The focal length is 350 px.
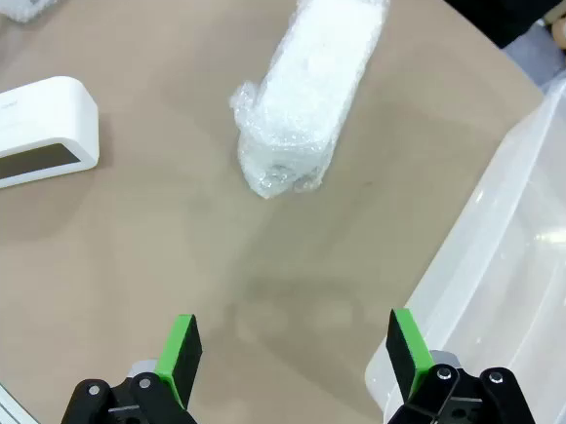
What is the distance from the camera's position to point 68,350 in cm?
23.0

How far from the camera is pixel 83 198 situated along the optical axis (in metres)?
0.25

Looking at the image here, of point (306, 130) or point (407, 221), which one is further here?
point (407, 221)

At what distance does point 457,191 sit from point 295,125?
0.588ft

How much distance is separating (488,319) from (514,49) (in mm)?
1922

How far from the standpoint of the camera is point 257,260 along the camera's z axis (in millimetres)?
263

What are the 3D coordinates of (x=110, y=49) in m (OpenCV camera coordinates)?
(-0.157, -0.149, 0.275)

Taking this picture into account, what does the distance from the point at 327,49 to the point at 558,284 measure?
0.34 m

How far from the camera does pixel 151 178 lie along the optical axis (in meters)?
0.26

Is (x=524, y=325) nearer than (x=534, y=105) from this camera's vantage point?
Yes

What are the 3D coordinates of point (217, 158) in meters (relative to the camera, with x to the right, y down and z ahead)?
(-0.051, -0.042, 0.271)

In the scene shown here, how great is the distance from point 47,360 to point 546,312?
470 mm

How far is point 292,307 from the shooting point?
0.854 feet

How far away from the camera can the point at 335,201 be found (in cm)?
27.9

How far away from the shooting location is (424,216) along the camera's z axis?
0.29 metres

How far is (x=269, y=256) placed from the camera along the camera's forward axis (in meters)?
0.26

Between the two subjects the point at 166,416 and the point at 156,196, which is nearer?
the point at 166,416

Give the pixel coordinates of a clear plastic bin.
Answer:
(522,271)
